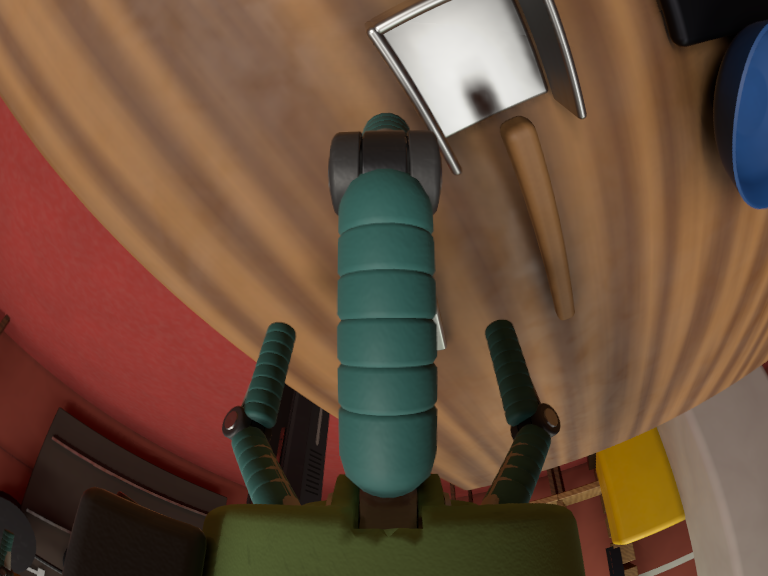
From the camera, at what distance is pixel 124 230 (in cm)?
16.1

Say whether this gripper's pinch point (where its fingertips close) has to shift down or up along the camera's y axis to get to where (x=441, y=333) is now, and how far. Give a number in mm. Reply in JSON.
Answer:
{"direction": "down", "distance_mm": 31}

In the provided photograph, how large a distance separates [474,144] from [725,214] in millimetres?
194

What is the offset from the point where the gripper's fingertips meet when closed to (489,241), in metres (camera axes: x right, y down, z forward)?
(0.052, -0.021, 0.035)

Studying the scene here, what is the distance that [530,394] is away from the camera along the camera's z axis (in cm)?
11.6

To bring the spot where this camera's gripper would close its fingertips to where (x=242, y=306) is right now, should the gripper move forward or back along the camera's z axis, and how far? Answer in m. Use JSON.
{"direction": "forward", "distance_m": 0.068}

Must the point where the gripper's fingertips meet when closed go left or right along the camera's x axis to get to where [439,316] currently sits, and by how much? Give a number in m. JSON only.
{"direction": "right", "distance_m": 0.030}

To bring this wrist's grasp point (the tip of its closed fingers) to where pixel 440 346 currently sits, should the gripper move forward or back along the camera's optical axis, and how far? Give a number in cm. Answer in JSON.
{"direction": "forward", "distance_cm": 7.9}

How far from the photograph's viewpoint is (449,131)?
0.412 feet

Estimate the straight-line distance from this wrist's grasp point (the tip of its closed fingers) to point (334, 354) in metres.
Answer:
0.116

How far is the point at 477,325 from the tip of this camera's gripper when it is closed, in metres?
0.101

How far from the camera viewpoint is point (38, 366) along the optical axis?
1.861 m

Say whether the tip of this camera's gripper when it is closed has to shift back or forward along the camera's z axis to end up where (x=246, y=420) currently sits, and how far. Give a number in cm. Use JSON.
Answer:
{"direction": "back", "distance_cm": 2.1}

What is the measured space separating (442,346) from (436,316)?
29 millimetres

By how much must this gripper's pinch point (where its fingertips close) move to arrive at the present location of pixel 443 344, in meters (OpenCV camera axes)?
(0.036, 0.039, 0.078)

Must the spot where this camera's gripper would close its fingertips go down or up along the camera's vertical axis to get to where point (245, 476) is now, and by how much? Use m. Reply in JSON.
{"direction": "down", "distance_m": 0.064}

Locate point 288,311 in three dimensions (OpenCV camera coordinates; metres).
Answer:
(-0.059, 0.014, 0.203)

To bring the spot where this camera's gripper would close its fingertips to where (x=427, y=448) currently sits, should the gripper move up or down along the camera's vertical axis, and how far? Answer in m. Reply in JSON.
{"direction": "down", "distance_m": 0.024}

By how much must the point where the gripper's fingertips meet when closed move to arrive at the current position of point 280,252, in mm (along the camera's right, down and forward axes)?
(-57, -16, 41)
